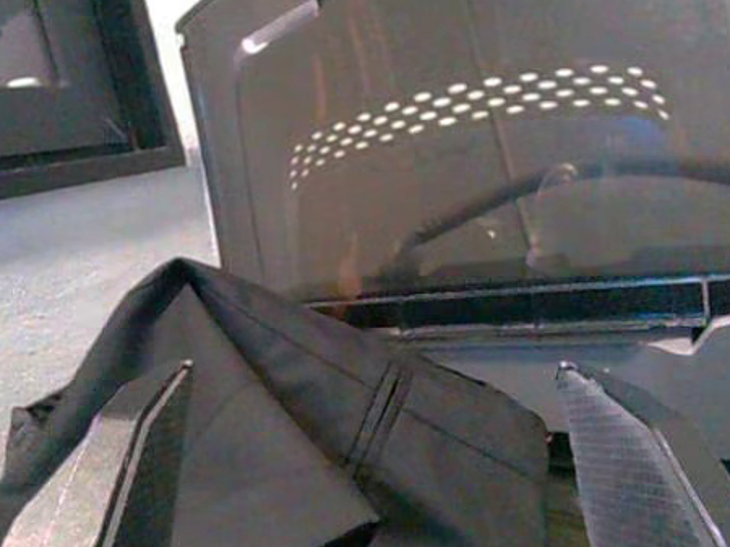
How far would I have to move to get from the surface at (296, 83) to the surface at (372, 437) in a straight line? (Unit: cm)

30.3 centimeters or so.

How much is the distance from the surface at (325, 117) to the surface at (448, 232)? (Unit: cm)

About 13.2 centimeters, straight-line.

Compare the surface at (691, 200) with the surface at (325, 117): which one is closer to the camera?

The surface at (691, 200) is closest.

